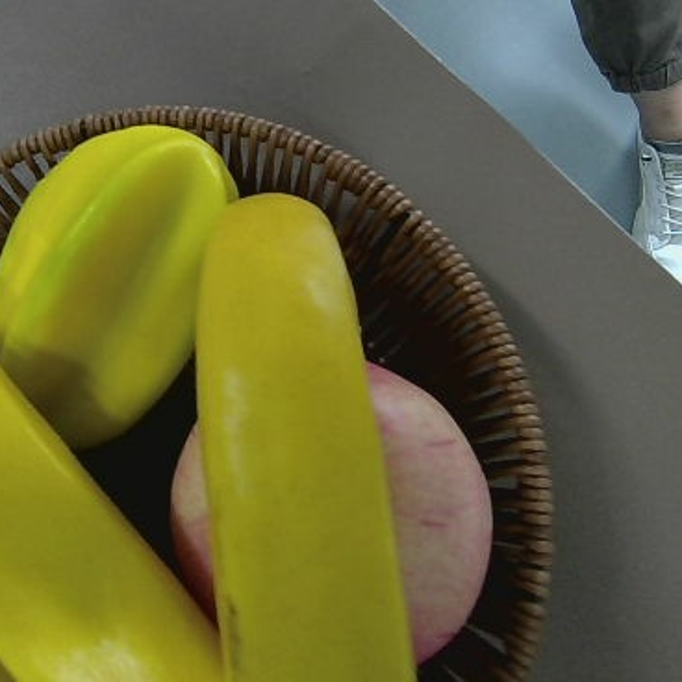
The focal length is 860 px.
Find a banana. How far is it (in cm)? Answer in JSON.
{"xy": [312, 606], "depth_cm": 16.4}
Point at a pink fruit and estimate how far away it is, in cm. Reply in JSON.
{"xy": [434, 473], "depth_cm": 20.4}
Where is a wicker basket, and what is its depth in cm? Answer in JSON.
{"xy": [434, 328], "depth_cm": 26.5}
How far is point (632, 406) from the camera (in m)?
0.27
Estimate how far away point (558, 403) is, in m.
0.28
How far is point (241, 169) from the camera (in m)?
0.28
